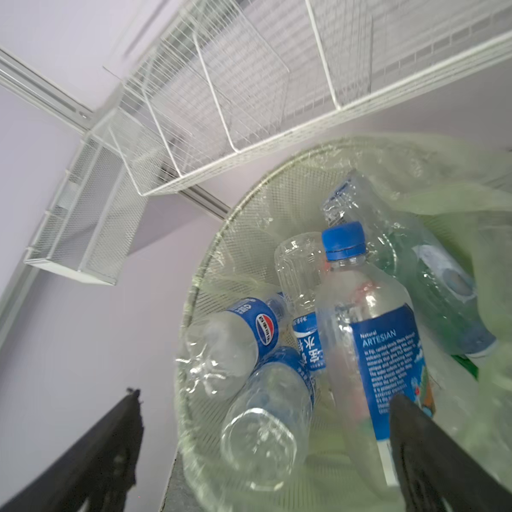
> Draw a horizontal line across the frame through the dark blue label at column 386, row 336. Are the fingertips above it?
Nope.
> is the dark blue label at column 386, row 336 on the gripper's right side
yep
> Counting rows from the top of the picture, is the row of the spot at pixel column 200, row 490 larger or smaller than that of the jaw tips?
The row number is larger for the spot at pixel column 200, row 490.
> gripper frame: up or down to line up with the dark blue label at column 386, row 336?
It's down in the gripper's frame.
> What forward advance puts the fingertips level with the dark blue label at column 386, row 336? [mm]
It's 77 mm.
